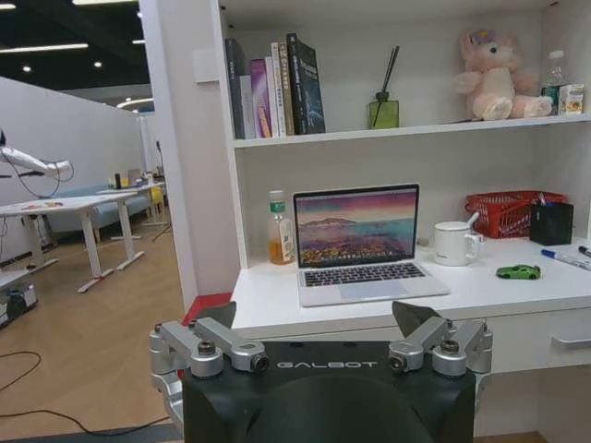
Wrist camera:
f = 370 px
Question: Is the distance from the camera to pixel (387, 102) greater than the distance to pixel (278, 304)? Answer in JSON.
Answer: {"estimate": true}

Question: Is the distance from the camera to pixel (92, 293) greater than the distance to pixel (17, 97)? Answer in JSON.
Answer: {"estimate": false}

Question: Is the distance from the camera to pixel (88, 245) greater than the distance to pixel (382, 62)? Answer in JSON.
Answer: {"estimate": true}

